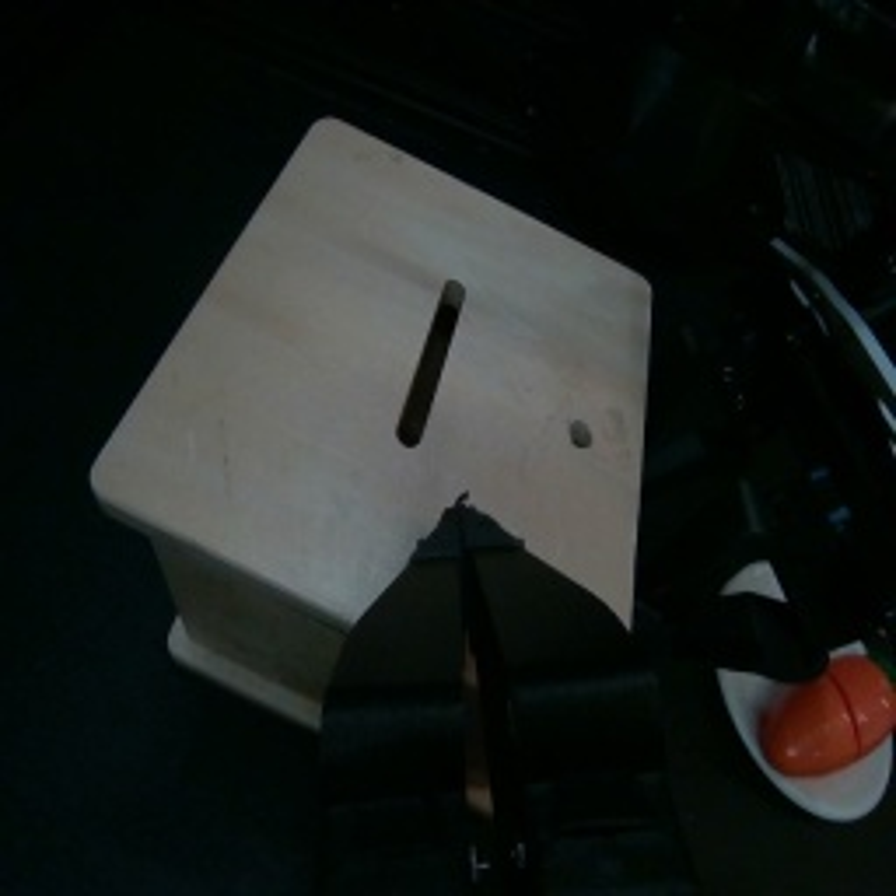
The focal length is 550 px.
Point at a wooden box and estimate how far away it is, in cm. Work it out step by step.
Pixel: (264, 463)
Endpoints: (174, 344), (632, 585)
Span in pixels = √((632 − 174)² + (585 − 344)²) = 518 px
True span ≈ 14.4 cm
Depth = focal length × true span ÷ span in pixels = 550 × 14.4 ÷ 518 = 15.3 cm
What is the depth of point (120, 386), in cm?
26.9
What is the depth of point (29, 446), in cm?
24.7
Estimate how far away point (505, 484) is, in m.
0.166
